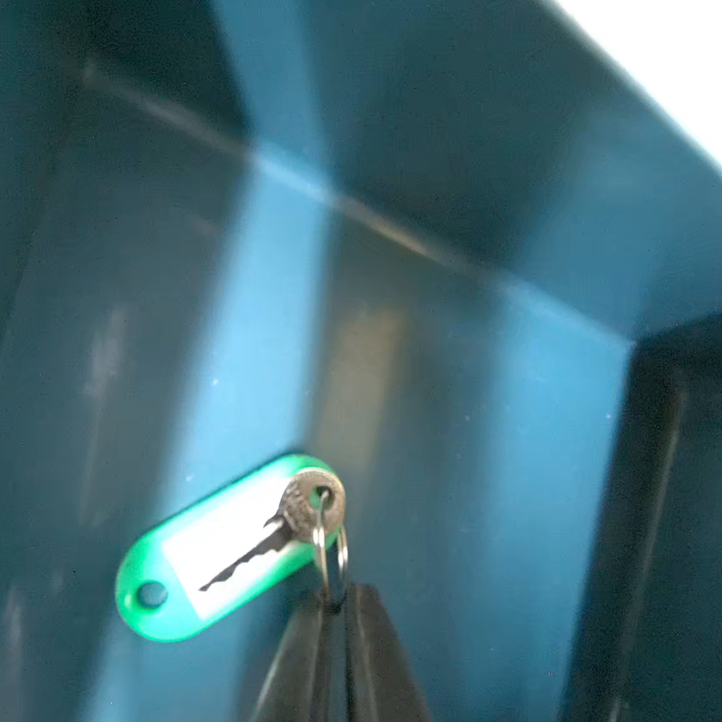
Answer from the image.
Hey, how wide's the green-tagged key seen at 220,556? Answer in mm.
23
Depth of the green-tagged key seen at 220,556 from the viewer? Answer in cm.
8.9
